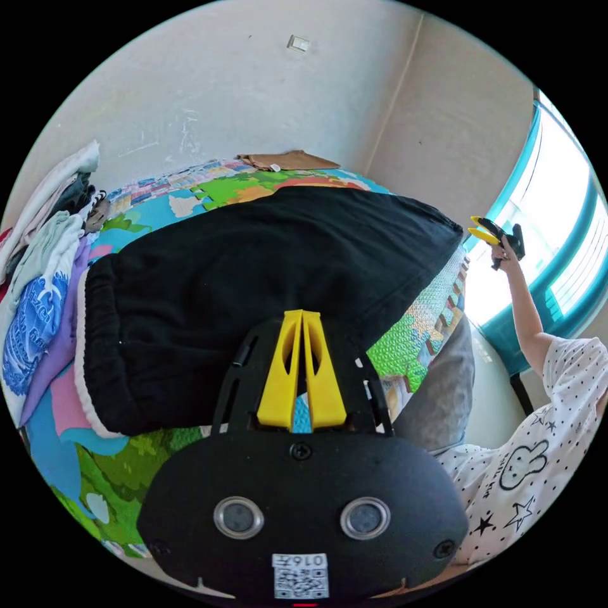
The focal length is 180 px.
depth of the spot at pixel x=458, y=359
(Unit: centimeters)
35.9

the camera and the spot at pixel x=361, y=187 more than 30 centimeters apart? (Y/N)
Y

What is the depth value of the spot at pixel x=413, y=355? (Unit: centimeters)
24.1

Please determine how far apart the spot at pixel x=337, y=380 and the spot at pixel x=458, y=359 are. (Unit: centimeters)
50.2

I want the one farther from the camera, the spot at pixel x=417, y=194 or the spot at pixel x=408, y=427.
spot at pixel x=417, y=194

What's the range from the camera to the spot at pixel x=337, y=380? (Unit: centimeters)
7.4

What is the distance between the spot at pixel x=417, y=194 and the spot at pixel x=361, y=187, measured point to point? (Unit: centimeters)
129.7

